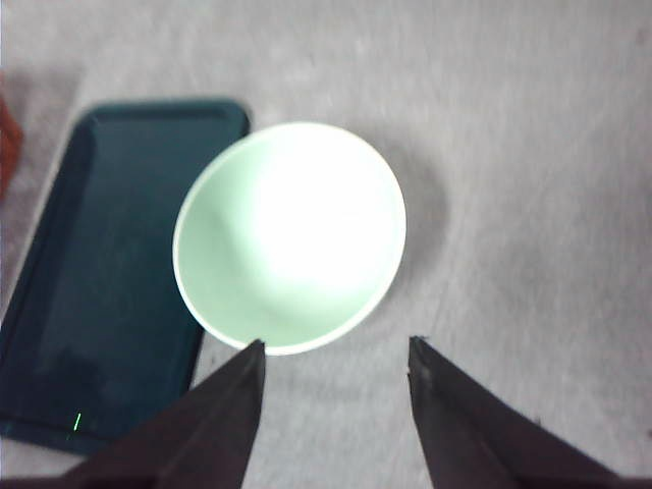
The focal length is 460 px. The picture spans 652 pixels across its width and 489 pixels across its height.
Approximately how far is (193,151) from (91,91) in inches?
5.49

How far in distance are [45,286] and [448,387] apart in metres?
0.352

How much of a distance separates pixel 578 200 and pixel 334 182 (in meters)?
0.150

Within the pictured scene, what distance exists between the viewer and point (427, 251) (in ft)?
0.952

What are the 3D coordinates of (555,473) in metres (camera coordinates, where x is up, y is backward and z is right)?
(-0.033, -0.067, 0.032)

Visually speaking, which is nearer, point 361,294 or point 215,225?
point 361,294

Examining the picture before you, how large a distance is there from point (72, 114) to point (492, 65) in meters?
0.354

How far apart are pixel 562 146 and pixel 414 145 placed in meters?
0.092

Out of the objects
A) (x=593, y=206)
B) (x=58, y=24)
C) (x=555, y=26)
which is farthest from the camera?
(x=58, y=24)

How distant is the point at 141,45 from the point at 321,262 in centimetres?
27.7

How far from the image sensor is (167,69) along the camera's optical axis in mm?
400

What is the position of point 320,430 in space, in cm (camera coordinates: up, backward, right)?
(-11.0, -27.2, -0.8)

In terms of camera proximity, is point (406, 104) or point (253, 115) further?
point (253, 115)

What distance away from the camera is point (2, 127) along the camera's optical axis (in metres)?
0.384

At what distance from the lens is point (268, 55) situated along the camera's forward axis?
37.7cm

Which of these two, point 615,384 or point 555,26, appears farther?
point 555,26

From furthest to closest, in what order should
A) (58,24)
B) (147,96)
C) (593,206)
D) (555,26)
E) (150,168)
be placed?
(58,24), (147,96), (150,168), (555,26), (593,206)

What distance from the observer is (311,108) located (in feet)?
1.143

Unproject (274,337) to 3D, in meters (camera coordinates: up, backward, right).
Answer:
(-0.053, -0.256, -0.033)

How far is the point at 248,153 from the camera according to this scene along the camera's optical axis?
0.291m

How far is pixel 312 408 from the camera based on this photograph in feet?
0.908

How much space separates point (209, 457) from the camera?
83mm

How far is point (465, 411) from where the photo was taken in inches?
3.34
